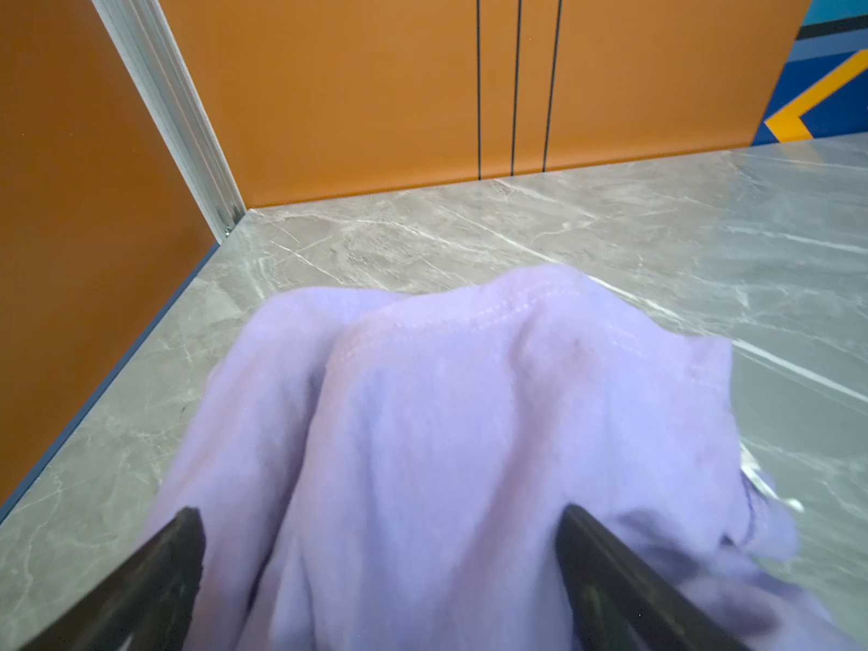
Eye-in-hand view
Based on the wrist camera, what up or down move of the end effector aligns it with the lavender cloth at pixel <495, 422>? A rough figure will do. Up by 14 millimeters
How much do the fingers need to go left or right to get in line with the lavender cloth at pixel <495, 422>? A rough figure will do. Right by 34 millimeters
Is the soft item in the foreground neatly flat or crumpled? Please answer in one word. Crumpled
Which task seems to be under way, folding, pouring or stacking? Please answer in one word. Folding
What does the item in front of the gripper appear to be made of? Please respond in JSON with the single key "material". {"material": "fabric"}
